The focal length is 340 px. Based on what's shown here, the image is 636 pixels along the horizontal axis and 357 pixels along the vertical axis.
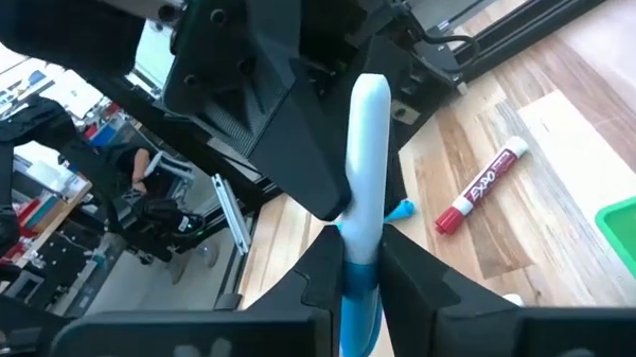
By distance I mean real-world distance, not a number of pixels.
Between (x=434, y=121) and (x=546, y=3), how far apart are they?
203mm

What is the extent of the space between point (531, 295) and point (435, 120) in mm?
273

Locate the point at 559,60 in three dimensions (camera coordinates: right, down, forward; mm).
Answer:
(272, -133, 378)

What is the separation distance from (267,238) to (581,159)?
437 millimetres

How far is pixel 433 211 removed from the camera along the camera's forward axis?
14.45 inches

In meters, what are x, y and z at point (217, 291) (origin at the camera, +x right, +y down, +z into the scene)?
(-0.657, 0.745, 2.271)

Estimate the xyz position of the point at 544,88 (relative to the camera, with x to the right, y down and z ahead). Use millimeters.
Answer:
(247, -98, 367)

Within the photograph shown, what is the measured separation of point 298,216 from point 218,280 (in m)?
2.045

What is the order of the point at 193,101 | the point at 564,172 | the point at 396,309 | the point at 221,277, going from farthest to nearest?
the point at 221,277 → the point at 564,172 → the point at 193,101 → the point at 396,309

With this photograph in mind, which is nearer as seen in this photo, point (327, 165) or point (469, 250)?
point (327, 165)

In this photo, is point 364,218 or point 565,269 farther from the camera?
point 565,269

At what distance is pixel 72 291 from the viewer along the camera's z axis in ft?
9.367

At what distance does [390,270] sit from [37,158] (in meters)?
3.919

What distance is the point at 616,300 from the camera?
0.215 m

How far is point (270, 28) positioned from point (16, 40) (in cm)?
8.4

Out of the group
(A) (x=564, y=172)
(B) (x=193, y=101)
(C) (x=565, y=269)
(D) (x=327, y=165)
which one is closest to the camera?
(D) (x=327, y=165)

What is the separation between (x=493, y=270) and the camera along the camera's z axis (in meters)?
0.281

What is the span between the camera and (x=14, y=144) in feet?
2.051

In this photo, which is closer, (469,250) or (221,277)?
(469,250)

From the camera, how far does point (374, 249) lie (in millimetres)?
97

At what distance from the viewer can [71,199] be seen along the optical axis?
9.433 feet

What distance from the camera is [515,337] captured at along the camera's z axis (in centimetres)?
3.9

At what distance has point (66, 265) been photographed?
281.1cm
